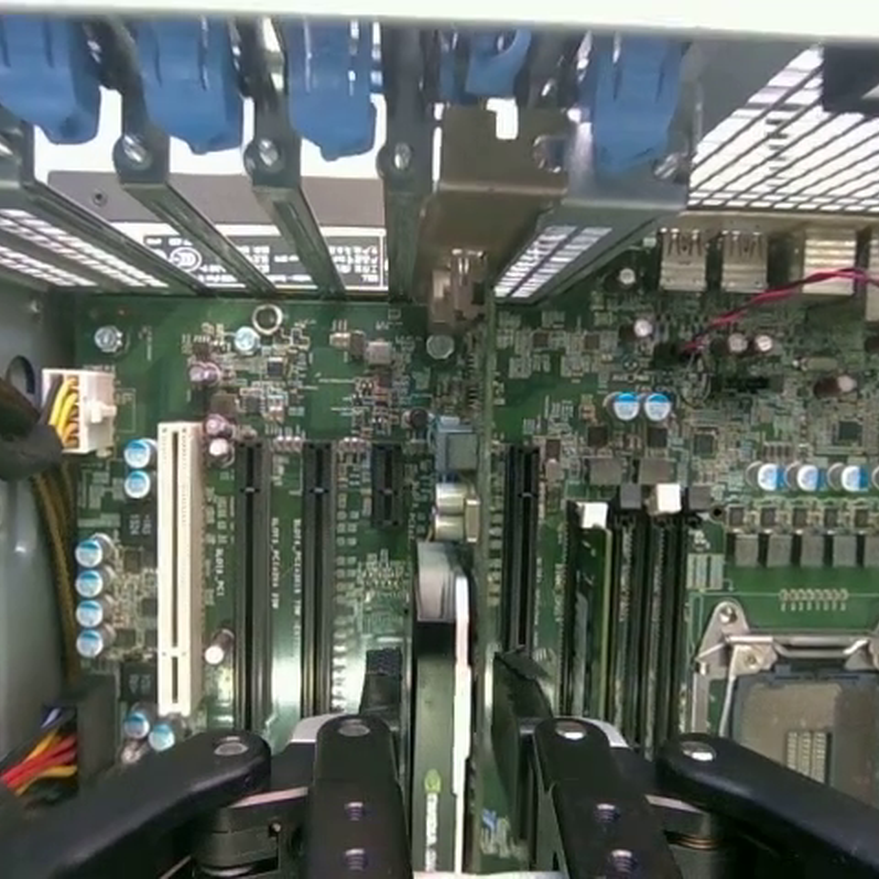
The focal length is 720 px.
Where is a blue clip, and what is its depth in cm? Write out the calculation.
Pixel: (189, 83)
Edge pixels: (145, 92), (237, 76)
Size in pixels = sqrt((237 - 145)^2 + (92 - 76)^2) = 93 px
Physical size: about 1.3 cm
Distance = focal length * physical size / size in pixels = 720 * 1.3 / 93 = 10.1 cm
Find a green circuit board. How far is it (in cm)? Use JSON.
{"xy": [288, 365], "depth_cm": 21.9}
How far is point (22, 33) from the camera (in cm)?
9.3
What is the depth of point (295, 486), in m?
0.221
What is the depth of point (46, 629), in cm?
21.5
